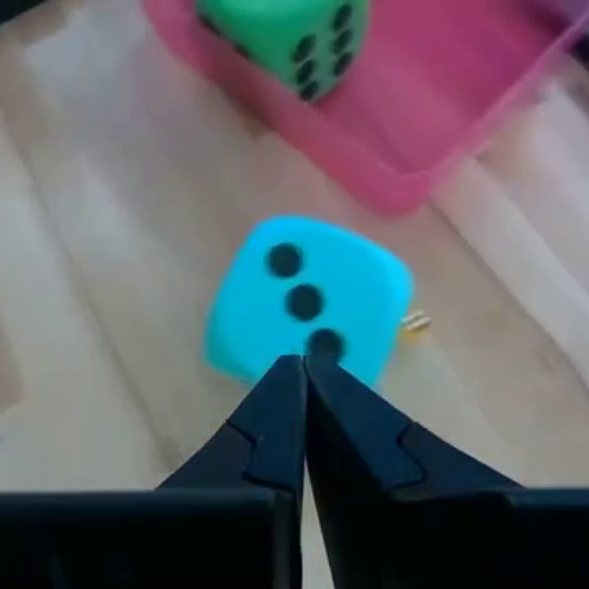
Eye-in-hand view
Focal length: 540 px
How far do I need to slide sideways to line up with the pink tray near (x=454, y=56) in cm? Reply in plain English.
Roughly 12.0 centimeters to the right for the pink tray near (x=454, y=56).
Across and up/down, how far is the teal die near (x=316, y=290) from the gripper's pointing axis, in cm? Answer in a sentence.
Move the gripper 1.5 centimeters to the right and 2.7 centimeters down.
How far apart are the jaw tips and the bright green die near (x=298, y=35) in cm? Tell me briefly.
The bright green die near (x=298, y=35) is 23.9 centimeters away.
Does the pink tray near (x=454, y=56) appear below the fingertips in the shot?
No.
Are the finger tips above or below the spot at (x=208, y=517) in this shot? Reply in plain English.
The finger tips appear above the spot at (x=208, y=517) in the shot.
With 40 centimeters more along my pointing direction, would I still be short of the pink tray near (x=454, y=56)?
No.
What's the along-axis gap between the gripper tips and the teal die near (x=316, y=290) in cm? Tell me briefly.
I'd say 12.6 centimeters.
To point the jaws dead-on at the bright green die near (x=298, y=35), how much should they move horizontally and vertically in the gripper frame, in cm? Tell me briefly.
It's 1.0 centimeters to the right and 8.4 centimeters up.
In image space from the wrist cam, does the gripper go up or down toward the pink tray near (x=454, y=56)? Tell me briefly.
Up.
